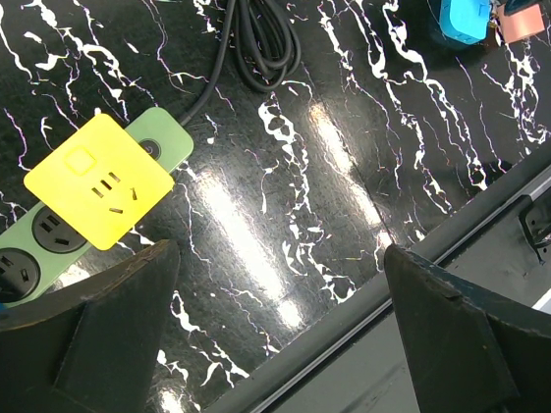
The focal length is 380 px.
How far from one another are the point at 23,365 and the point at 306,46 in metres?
0.35

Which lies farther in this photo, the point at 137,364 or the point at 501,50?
the point at 501,50

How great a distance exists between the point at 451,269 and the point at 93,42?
0.41 meters

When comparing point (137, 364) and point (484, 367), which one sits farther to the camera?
point (137, 364)

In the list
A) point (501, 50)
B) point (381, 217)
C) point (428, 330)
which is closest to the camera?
point (428, 330)

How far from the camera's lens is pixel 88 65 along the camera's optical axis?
29.9 cm

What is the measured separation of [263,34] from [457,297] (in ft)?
1.01

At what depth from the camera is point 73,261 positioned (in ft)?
0.90

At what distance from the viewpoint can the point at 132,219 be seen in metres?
0.23

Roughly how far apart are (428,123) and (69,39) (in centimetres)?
34.4

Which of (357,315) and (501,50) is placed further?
(501,50)

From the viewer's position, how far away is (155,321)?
12.6 centimetres

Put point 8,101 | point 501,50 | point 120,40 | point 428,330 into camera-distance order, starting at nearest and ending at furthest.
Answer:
point 428,330 → point 8,101 → point 120,40 → point 501,50

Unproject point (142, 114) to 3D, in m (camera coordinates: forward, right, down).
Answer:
(0.284, -0.098, -0.068)

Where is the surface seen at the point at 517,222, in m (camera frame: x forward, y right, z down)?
(0.448, 0.290, 0.019)

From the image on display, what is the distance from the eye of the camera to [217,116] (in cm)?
33.2

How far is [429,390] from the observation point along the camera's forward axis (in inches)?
4.12

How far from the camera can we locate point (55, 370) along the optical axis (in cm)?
7.3

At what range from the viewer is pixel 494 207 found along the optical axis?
1.480ft

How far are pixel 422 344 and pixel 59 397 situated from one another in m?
0.09

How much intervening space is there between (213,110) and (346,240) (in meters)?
0.17

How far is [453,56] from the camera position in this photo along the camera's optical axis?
1.361 ft

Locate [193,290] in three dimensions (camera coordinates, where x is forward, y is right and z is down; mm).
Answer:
(328, -69, 72)
